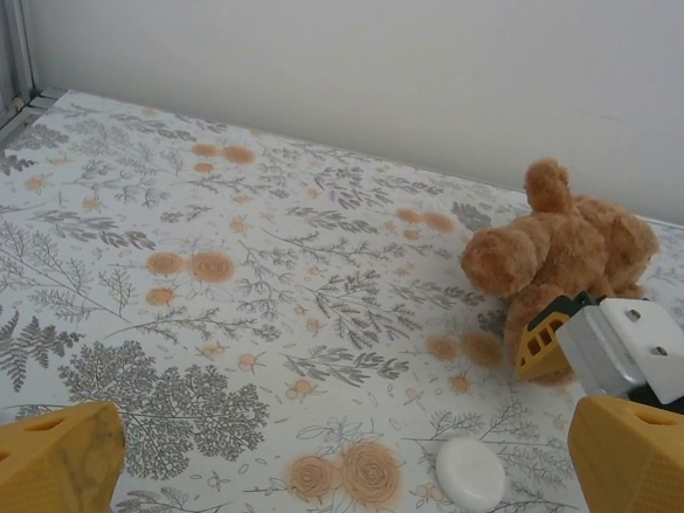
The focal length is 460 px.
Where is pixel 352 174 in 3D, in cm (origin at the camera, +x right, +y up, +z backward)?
(1.4, 10.9, -61.2)

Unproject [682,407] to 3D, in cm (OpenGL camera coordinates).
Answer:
(14.8, -6.5, -20.0)

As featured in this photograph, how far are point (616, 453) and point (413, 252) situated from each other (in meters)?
0.443

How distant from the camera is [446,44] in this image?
62.2 centimetres

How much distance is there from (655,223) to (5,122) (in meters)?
0.959

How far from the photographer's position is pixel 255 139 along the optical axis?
610 millimetres

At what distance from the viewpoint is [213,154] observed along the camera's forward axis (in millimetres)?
556

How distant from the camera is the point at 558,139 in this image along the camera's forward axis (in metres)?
0.722

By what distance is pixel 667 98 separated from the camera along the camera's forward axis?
26.91 inches

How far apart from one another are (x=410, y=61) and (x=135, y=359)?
52.1 cm

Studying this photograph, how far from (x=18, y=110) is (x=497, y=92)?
25.42 inches

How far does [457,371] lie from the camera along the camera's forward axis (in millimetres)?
408

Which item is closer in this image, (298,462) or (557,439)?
(298,462)

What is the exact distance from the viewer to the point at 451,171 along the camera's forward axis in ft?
2.474

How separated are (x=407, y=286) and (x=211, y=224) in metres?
0.209

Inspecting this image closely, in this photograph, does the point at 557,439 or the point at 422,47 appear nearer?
the point at 557,439

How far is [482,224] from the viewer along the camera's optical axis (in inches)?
23.83

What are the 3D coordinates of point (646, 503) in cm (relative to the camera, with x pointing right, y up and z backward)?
(4.7, -3.8, -7.1)

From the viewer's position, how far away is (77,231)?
40.8 cm

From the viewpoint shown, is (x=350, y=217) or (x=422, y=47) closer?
(x=350, y=217)

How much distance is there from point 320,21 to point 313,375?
0.464m

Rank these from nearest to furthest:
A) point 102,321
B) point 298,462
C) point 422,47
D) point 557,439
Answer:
point 298,462
point 102,321
point 557,439
point 422,47

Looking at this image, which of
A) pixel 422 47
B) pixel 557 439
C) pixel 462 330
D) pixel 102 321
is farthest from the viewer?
pixel 422 47
